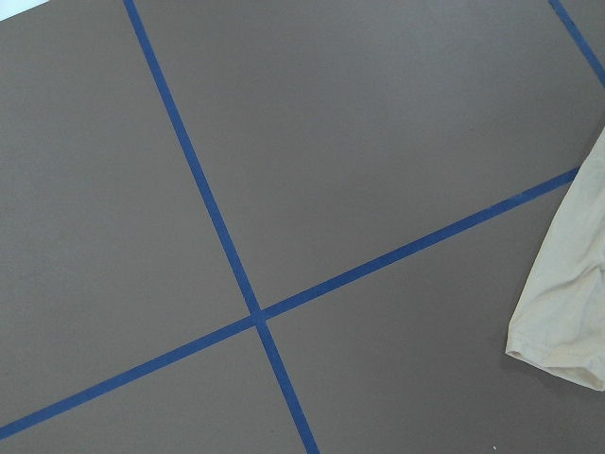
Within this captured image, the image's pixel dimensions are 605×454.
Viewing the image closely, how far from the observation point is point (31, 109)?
0.447 m

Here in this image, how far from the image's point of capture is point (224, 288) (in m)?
0.403

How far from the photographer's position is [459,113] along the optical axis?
42.9cm

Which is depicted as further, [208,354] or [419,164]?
[419,164]

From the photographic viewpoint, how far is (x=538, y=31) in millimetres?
443

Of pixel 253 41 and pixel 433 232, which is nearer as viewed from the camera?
pixel 433 232

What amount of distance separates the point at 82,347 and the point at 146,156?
18.7 cm

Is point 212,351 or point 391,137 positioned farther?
point 391,137

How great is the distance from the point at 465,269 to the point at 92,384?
35.0cm

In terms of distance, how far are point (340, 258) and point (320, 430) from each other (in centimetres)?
14.9

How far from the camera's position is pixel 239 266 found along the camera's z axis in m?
0.407

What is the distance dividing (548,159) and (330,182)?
20.8cm

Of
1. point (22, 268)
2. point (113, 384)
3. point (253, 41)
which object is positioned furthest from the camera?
point (253, 41)

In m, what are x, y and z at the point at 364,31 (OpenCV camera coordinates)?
(0.063, -0.203, 0.450)

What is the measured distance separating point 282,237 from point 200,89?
17.4 centimetres

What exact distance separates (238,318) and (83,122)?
0.252m

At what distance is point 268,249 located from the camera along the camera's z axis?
40.9 centimetres

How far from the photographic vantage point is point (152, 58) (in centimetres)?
45.3

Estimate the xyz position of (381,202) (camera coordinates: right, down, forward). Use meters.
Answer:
(0.074, -0.025, 0.414)

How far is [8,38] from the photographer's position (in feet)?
1.523

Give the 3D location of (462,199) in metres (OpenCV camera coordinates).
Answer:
(0.150, -0.029, 0.412)

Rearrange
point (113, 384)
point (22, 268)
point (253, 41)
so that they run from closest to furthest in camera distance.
point (113, 384) < point (22, 268) < point (253, 41)

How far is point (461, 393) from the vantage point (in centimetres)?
37.8
